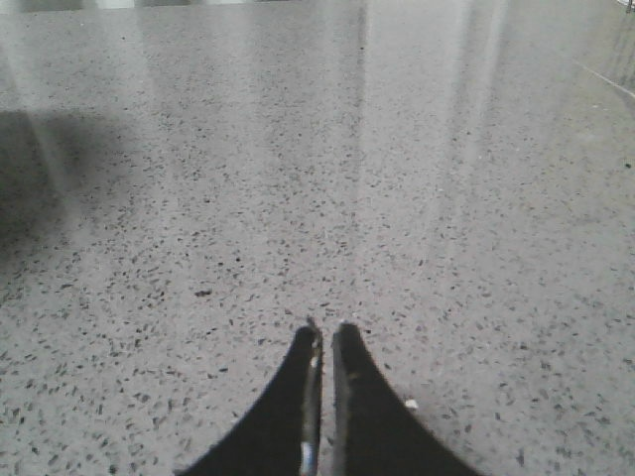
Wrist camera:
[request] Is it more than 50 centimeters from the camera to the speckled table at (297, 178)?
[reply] no
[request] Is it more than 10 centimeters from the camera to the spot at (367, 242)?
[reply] yes
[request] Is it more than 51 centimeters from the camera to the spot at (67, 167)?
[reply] no
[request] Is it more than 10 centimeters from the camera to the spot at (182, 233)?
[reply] yes
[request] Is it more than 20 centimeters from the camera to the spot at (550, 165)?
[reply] yes
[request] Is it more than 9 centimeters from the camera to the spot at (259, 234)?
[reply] yes
